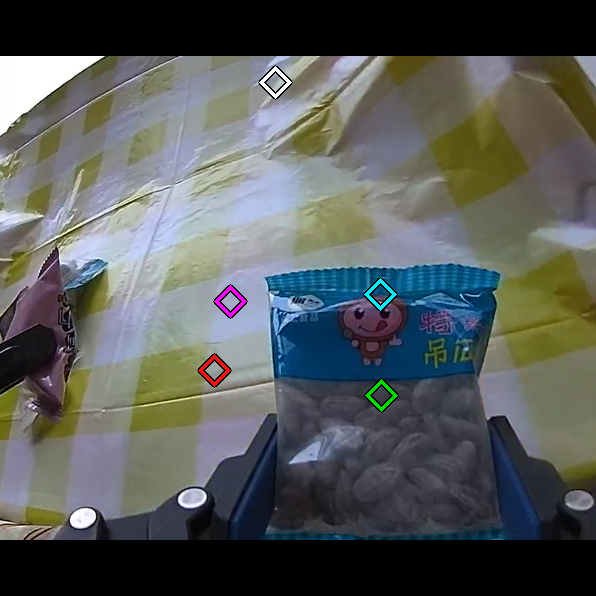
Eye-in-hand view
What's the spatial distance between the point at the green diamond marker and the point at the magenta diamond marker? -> 17.7 cm.
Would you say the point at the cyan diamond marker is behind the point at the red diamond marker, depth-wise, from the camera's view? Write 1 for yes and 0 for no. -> 0
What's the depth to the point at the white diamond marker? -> 40.6 cm.
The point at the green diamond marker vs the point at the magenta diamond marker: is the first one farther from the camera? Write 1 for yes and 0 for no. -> 0
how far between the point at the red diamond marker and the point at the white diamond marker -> 33.2 cm.
